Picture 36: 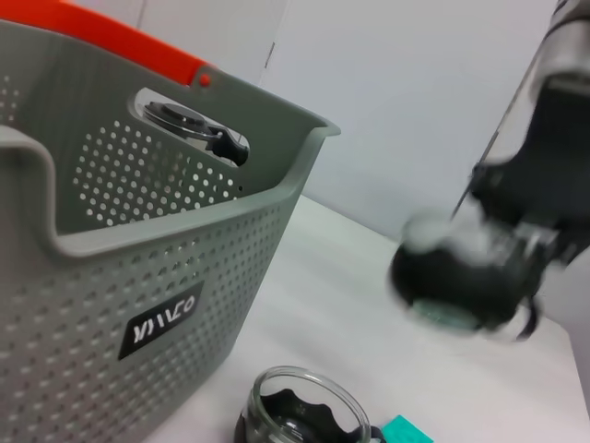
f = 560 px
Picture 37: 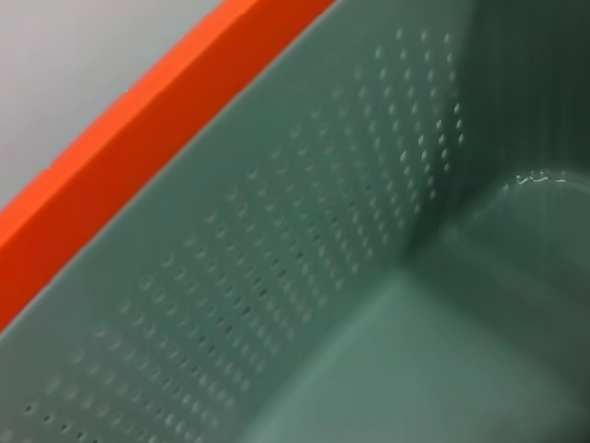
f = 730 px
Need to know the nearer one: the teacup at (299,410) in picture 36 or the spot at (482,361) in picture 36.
teacup at (299,410) in picture 36

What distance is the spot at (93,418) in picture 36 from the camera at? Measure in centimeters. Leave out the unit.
24.2

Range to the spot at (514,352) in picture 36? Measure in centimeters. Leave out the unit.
66.6

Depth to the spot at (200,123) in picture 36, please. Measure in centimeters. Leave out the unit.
59.3

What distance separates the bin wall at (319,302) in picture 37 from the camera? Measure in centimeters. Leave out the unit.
32.3

